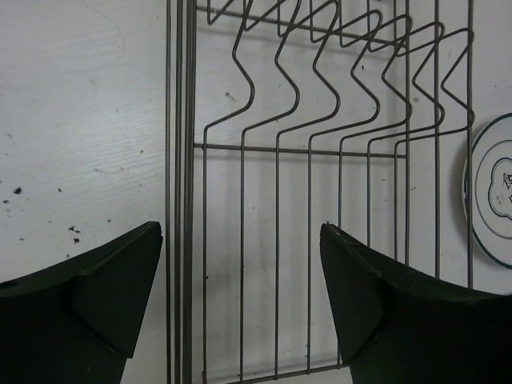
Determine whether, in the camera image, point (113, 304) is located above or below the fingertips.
Below
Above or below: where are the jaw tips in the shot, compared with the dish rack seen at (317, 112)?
Below
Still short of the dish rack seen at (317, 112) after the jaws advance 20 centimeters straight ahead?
No
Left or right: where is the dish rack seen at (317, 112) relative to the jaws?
right
